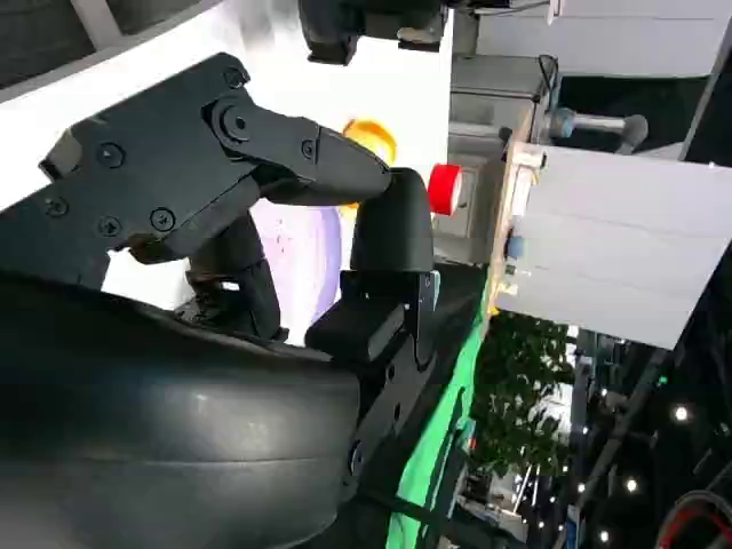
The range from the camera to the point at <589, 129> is 2073 millimeters.
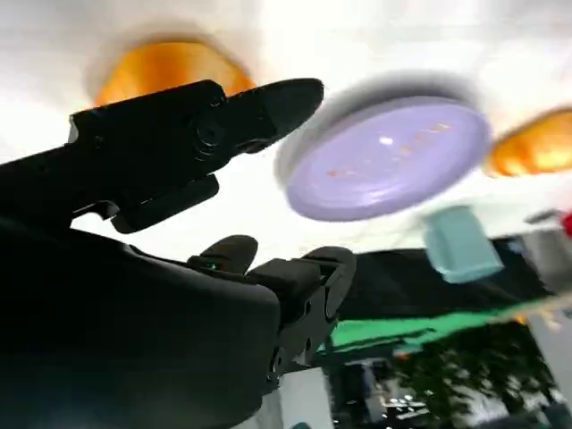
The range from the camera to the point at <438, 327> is 1087 millimeters.
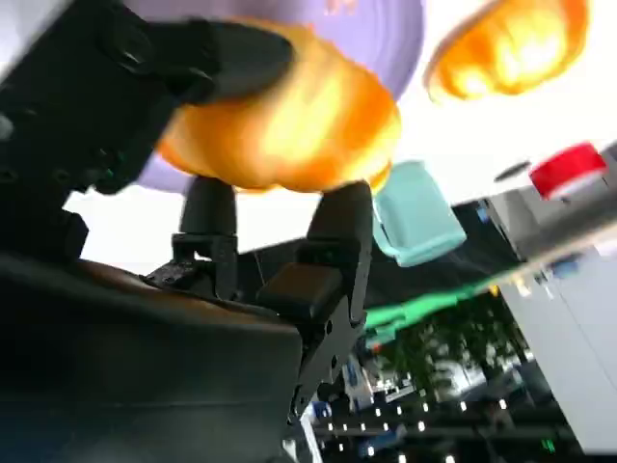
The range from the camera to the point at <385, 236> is 404 millimeters.
